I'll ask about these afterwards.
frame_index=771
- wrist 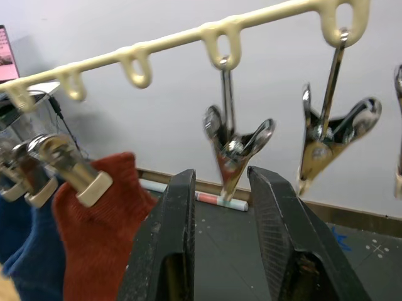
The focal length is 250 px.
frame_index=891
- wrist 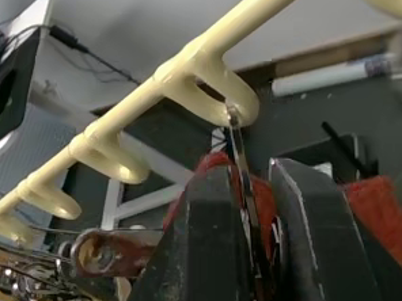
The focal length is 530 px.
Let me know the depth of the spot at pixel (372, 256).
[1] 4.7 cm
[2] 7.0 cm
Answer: [2] 7.0 cm
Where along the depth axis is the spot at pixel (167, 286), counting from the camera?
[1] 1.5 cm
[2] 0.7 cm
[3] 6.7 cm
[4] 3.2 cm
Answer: [3] 6.7 cm
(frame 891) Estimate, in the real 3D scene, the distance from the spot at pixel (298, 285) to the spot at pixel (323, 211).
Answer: 1.2 cm.
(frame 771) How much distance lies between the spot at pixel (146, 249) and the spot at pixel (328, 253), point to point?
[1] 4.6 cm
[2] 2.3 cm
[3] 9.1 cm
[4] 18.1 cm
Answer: [1] 4.6 cm
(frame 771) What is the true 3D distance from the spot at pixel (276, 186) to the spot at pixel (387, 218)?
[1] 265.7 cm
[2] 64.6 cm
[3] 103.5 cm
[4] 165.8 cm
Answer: [3] 103.5 cm
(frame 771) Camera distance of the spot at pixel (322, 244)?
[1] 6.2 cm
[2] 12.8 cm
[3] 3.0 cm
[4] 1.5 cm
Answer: [1] 6.2 cm
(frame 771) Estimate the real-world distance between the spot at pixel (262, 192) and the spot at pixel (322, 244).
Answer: 2.8 cm.
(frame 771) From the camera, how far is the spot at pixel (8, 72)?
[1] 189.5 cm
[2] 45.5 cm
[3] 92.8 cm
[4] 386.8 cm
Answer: [3] 92.8 cm
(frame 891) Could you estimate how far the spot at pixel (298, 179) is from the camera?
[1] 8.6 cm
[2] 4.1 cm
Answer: [1] 8.6 cm
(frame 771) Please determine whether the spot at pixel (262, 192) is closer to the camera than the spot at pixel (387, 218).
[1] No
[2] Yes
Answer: [2] Yes
